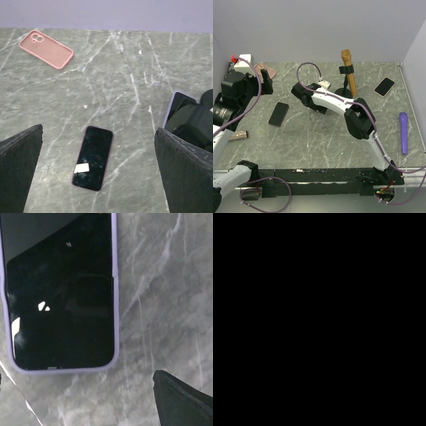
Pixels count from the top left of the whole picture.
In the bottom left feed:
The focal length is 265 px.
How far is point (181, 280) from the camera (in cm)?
17.9
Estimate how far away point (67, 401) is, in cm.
19.7
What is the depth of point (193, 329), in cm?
18.5
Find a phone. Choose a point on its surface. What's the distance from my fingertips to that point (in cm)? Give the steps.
Where the fingertips would meet: pixel (74, 375), depth ≈ 14.9 cm
Phone: pixel (59, 289), depth ≈ 17.7 cm
Forward = object depth − fingertip depth = 17.7 − 14.9 = 2.8 cm
Right of the fingertips ≈ -1.1 cm
Down from the fingertips ≈ -5.4 cm
Straight-line distance = √(forward² + right² + down²) = √(2.8² + (-1.1)² + (-5.4)²) = 6.2 cm
